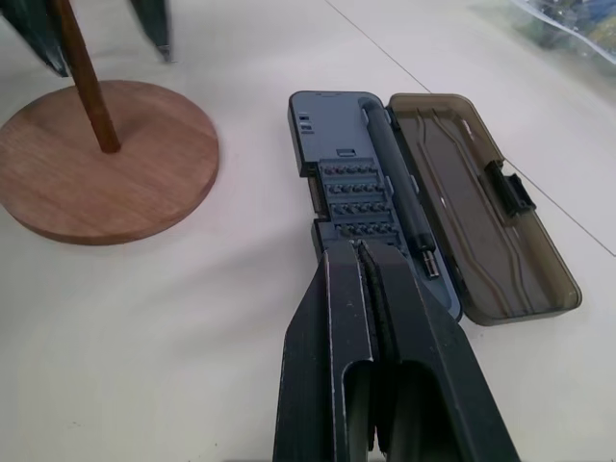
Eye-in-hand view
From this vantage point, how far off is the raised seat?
Can't see any raised seat.
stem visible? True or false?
True.
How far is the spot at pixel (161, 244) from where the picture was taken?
9.4 inches.
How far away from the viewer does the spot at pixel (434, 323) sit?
2.5 inches.
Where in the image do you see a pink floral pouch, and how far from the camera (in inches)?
Pink floral pouch not visible.
